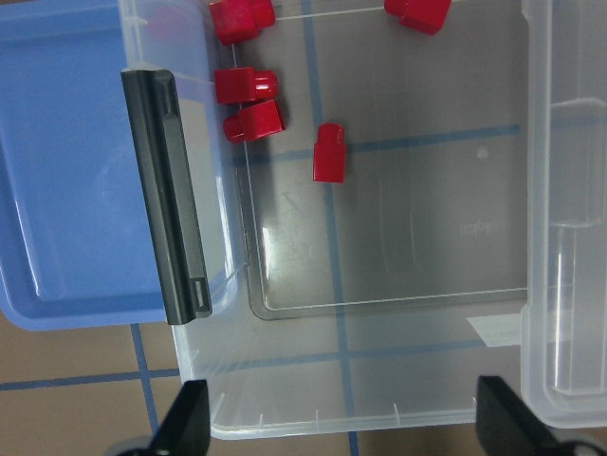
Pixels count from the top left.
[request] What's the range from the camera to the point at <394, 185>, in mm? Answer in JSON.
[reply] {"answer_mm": 472}
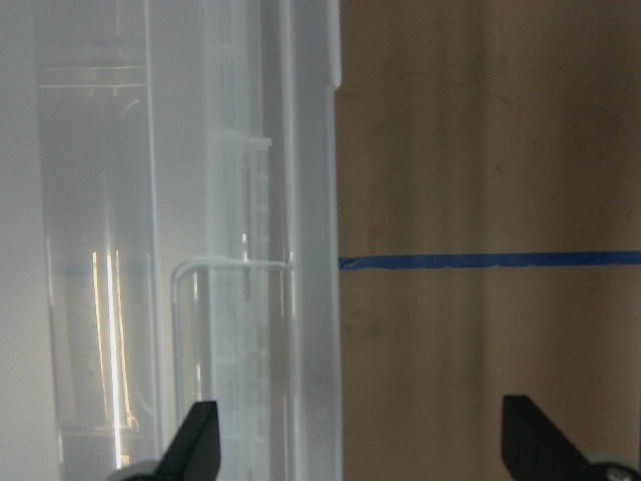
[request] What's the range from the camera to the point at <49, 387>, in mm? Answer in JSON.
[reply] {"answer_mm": 329}
